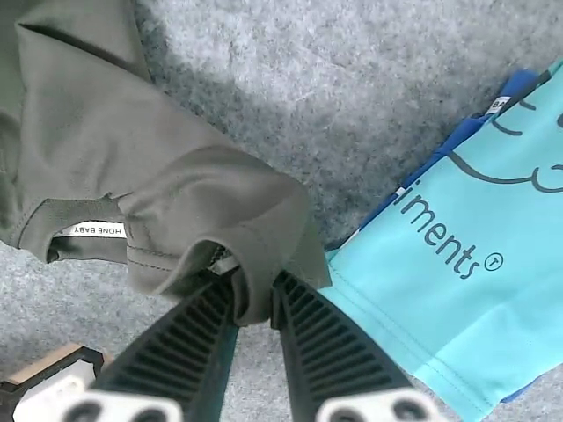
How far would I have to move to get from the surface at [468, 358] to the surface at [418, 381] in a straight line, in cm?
6.1 cm.
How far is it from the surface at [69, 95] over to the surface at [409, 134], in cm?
17.6 cm.
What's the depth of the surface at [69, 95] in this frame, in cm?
18.5 cm.
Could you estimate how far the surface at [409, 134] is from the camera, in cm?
22.5 cm.
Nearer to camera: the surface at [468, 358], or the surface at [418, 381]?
The surface at [468, 358].
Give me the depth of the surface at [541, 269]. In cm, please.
22.4 cm.
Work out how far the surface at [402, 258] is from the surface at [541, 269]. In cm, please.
8.4 cm.
